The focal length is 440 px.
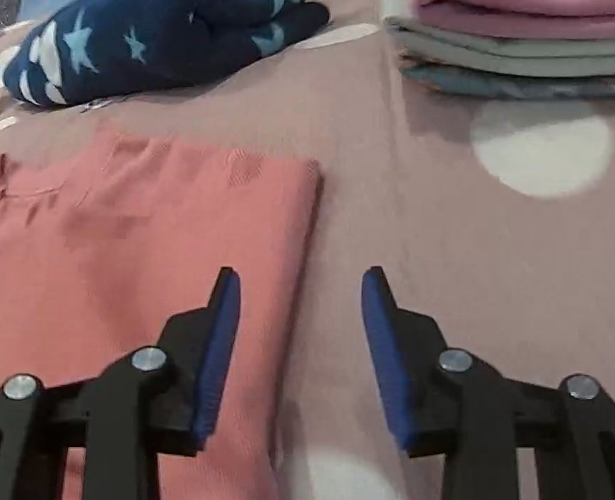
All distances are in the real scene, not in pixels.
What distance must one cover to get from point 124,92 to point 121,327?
0.205 metres

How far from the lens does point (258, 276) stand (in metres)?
0.179

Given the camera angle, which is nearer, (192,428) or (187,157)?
(192,428)

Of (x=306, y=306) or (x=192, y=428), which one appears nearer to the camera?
(x=192, y=428)

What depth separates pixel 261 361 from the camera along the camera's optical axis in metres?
0.159

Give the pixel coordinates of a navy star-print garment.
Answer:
(170, 37)

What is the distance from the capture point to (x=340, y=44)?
0.861 feet

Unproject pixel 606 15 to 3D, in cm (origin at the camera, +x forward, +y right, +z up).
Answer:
(13.6, 13.4, 9.4)

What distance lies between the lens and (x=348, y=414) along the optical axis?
143 millimetres

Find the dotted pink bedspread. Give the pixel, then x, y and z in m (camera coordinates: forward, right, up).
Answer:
(544, 270), at (0.143, 0.087, -0.011)

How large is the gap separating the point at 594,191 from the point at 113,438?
7.06 inches

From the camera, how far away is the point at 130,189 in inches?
8.63

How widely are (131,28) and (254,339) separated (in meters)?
0.226

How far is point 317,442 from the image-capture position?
0.141 meters

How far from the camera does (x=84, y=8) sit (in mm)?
286

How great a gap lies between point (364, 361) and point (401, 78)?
5.74 inches

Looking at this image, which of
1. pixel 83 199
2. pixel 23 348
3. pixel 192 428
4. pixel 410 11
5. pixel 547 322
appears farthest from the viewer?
pixel 83 199

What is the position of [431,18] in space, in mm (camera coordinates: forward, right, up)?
(151, 51, 91)

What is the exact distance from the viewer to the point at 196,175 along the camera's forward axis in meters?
0.216
